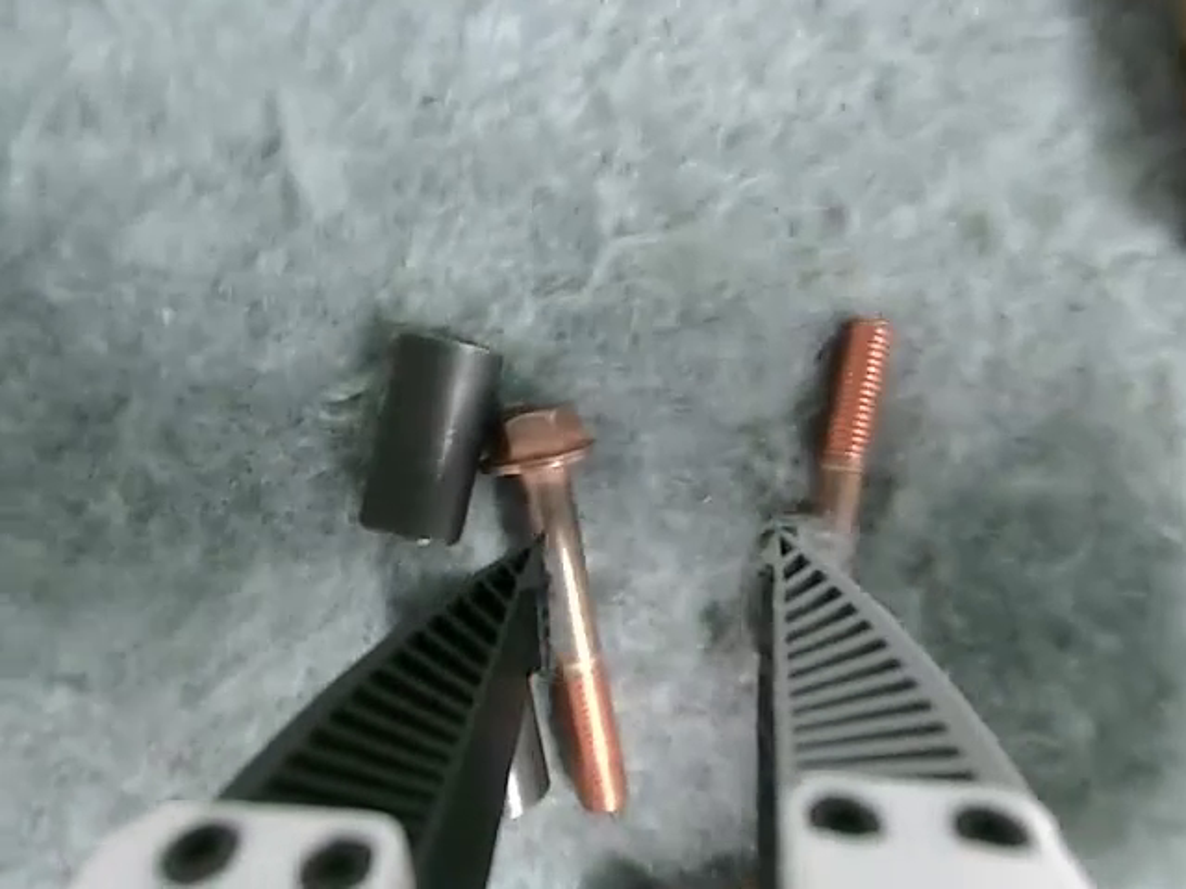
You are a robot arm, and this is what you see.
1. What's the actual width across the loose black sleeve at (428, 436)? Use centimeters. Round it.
about 2 centimetres
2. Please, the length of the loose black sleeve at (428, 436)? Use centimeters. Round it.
about 3 centimetres
